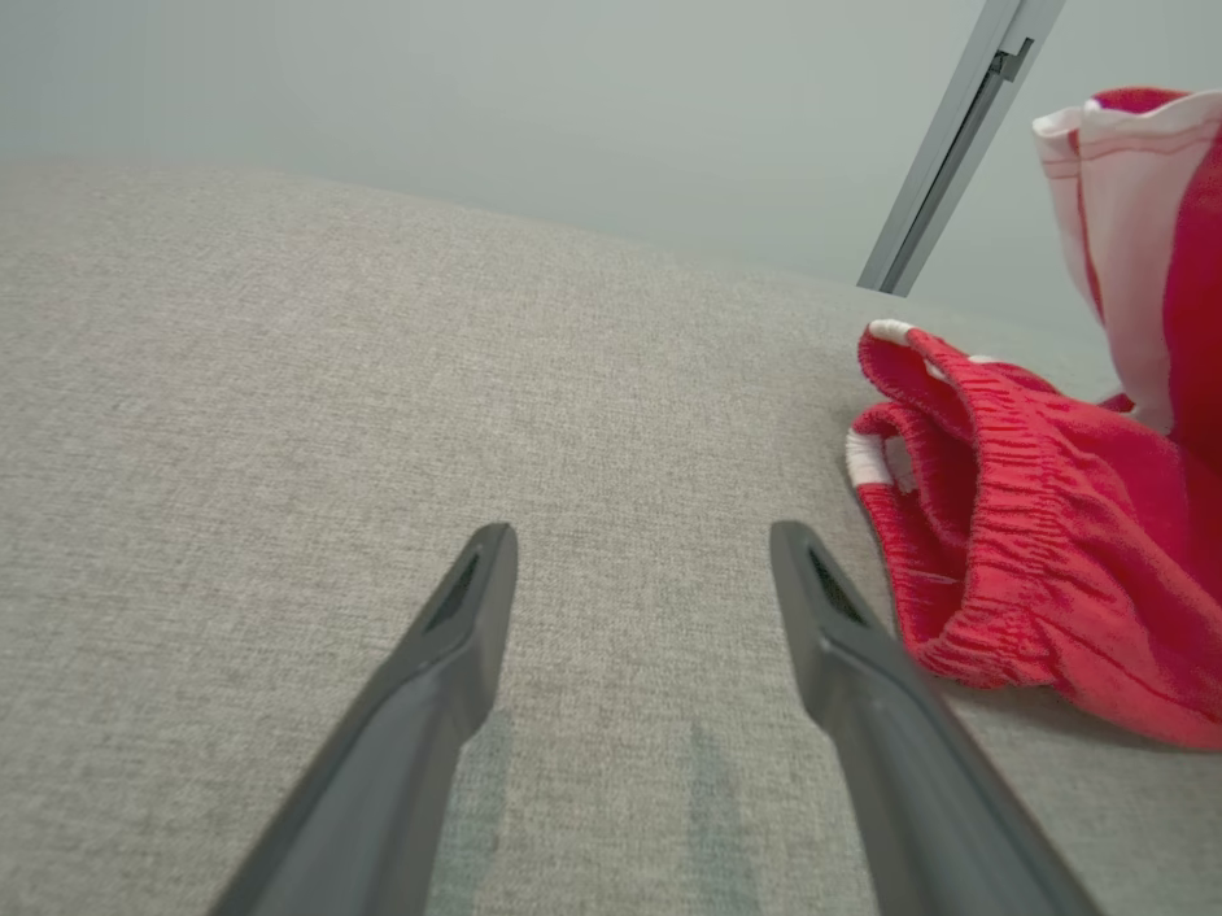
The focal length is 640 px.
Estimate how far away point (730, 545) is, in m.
0.189
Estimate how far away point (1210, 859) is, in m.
0.153
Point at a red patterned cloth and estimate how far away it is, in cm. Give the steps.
Pixel: (1192, 553)
Edge pixels: (1168, 92), (1168, 741)
Apparent size = 741 − 92 = 649 px
Physical size ≈ 16.9 cm
Depth = focal length × physical size ÷ apparent size = 640 × 16.9 ÷ 649 = 16.7 cm
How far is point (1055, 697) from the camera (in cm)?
17.4
